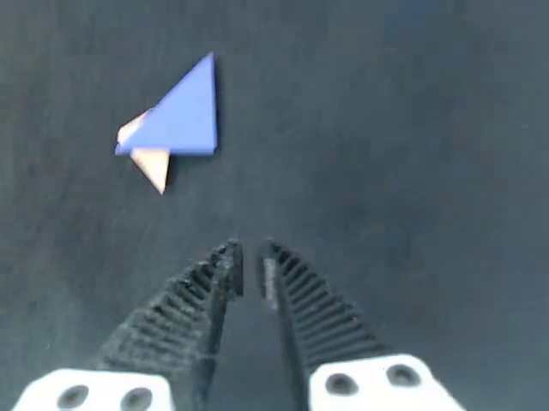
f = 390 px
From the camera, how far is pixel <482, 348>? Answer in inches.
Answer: About 9.5 in
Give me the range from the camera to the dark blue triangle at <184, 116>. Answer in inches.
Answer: About 7.7 in
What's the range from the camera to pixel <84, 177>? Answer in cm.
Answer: About 19.3 cm
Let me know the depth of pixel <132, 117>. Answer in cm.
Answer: About 19.6 cm
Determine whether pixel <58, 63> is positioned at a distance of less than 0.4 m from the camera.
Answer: Yep
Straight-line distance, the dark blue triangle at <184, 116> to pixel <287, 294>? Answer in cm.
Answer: About 12.5 cm
